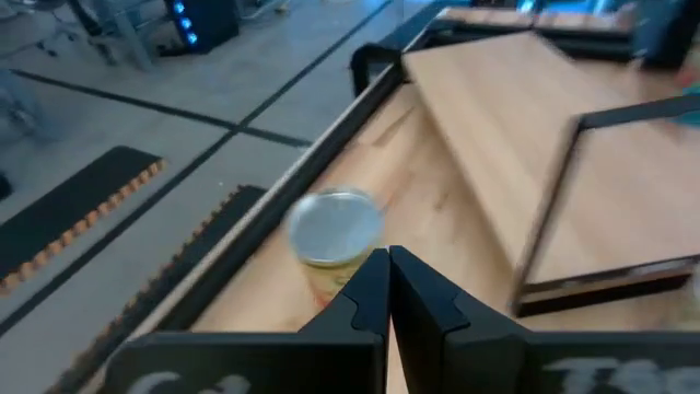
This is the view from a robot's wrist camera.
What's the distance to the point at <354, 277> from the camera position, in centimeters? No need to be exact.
8 cm.
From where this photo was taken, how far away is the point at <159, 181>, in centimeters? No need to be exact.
182 cm.
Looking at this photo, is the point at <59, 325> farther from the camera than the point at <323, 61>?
No.
